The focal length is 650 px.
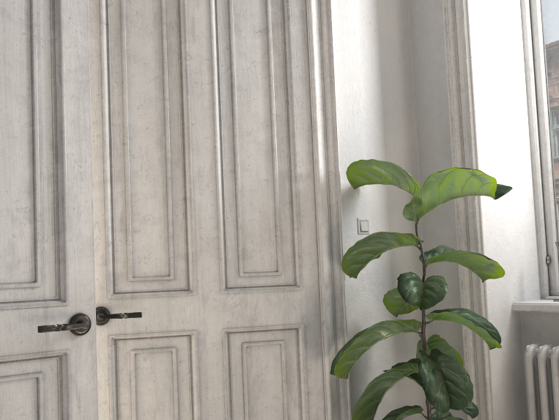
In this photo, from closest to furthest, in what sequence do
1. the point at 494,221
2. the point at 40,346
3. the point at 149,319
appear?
the point at 40,346 < the point at 149,319 < the point at 494,221

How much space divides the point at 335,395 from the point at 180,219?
3.51 feet

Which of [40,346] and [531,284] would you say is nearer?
[40,346]

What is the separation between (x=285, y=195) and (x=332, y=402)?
38.1 inches

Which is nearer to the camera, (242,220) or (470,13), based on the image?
(242,220)

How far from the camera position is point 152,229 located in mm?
2837

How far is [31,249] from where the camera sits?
223 centimetres

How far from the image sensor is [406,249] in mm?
3358

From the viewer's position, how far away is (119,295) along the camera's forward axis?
2.76 meters

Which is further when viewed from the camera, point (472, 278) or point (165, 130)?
point (472, 278)

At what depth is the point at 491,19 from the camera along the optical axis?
11.1 ft

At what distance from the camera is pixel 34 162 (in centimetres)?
226

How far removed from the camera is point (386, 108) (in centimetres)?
337

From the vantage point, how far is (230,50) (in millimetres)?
3007

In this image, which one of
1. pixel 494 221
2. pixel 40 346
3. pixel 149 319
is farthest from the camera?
pixel 494 221

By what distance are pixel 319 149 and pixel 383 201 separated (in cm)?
49

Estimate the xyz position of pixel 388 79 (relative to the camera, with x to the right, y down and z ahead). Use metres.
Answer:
(0.56, -0.67, 3.40)

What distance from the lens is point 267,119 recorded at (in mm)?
3023

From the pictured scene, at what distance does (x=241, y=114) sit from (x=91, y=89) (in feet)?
2.20

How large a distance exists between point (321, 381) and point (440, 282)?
28.9 inches

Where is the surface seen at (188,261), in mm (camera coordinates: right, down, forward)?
(-403, 227, 2861)

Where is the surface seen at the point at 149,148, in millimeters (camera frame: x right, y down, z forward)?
(-579, -273, 2868)

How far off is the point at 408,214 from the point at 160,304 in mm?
1150
